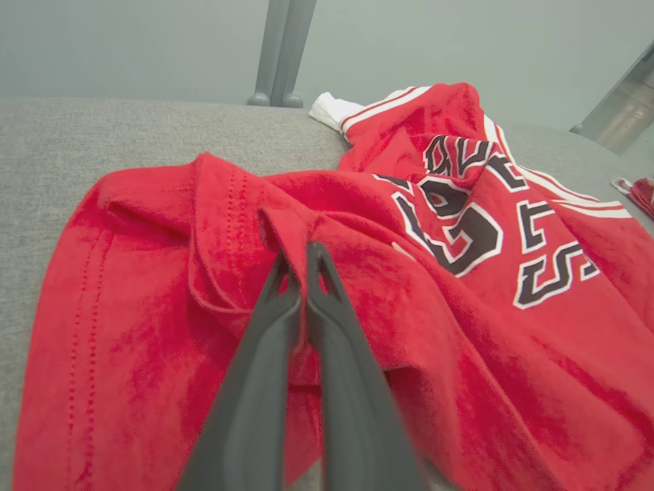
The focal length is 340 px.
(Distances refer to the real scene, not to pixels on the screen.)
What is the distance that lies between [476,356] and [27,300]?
159 millimetres

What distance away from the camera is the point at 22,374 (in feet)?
0.297

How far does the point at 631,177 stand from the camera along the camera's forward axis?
0.422m

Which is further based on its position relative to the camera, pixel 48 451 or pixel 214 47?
pixel 214 47

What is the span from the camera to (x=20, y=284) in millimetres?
106

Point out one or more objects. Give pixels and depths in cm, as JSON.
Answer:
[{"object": "grey post", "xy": [282, 50], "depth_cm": 51.4}, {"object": "garment", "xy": [469, 328], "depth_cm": 13.4}]

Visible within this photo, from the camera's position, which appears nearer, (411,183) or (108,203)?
(108,203)

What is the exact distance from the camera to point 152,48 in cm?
41.6

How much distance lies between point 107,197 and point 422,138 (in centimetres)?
20.8

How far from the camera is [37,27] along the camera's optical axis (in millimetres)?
341

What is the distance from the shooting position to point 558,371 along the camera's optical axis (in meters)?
0.136

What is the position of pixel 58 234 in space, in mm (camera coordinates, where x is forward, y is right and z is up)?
(124, -110, 4)

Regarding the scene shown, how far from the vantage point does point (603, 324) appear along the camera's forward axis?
0.603 feet

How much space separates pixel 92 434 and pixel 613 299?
0.831ft

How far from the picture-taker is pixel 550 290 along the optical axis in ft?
0.616

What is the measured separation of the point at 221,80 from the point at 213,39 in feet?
0.200

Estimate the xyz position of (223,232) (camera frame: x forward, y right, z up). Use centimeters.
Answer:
(11.8, -3.8, 0.5)

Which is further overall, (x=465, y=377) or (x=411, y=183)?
(x=411, y=183)
